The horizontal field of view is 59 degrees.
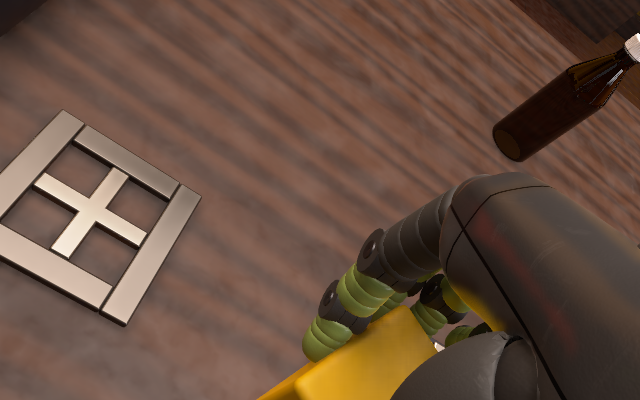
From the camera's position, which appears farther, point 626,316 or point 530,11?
point 530,11

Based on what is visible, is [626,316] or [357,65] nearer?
[626,316]

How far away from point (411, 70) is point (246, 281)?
44.1 cm

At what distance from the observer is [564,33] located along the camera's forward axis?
10.749 feet

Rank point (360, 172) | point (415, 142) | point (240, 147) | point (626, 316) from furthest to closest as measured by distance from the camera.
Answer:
point (415, 142), point (360, 172), point (240, 147), point (626, 316)

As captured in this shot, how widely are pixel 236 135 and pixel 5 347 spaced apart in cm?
27.8

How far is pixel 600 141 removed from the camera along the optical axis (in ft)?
3.330

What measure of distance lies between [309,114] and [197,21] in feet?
0.511

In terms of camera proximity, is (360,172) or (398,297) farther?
(360,172)

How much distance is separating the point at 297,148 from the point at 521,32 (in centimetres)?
67.2

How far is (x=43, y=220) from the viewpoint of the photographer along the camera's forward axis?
41.7cm

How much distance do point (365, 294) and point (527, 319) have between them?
8.8 centimetres

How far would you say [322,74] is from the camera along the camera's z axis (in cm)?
68.0

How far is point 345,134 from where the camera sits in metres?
0.648

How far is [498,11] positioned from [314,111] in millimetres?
594

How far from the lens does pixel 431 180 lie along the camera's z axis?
0.692 m

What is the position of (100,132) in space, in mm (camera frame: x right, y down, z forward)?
(-182, -56, 471)

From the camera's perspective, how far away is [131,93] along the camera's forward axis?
0.516m

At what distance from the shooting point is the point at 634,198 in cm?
97.4

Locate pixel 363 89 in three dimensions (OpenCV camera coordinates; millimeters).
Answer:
(54, -138, 710)

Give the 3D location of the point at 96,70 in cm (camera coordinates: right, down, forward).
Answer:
(-20.0, -11.6, 50.8)

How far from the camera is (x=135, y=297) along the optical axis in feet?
1.369

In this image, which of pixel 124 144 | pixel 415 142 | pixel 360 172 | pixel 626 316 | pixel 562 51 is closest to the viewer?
pixel 626 316
